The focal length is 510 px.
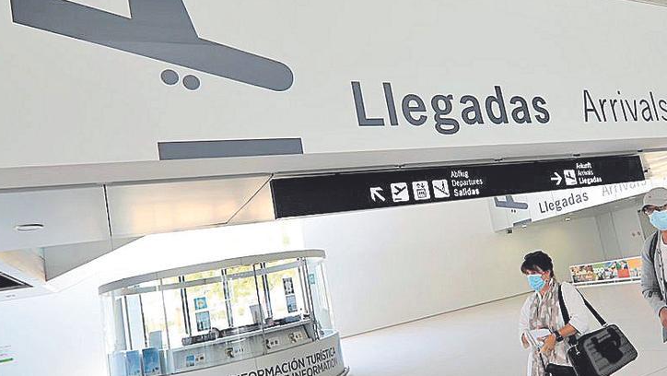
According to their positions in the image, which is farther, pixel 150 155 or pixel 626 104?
pixel 626 104

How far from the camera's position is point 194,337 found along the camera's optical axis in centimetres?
849

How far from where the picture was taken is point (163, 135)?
10.0 ft

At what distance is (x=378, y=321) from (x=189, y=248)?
21.7ft

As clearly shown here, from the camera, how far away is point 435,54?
3933 mm

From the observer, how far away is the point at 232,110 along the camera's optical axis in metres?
3.23

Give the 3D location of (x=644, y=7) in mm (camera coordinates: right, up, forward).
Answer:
(3329, 1928, 5128)

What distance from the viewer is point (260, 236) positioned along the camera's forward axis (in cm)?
1707

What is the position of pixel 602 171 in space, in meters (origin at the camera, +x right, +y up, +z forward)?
(2.83, 0.17, 5.03)

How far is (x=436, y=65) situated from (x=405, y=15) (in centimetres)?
45

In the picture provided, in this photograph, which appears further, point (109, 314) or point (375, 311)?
point (375, 311)

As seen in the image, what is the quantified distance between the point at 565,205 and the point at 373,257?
6.69 metres

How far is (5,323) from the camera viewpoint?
13832mm

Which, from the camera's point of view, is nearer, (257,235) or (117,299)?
(117,299)

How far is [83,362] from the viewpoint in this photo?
46.4ft

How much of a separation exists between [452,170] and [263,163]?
170cm

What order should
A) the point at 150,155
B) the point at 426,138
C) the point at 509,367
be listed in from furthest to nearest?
the point at 509,367
the point at 426,138
the point at 150,155

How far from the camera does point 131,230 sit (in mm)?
4944

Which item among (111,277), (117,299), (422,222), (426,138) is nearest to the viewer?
(426,138)

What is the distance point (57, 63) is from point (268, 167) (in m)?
1.31

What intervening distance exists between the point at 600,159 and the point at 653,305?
8.21 feet

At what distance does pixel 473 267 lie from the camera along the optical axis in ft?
62.6

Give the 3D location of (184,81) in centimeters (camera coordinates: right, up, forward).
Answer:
(-86, 63, 316)
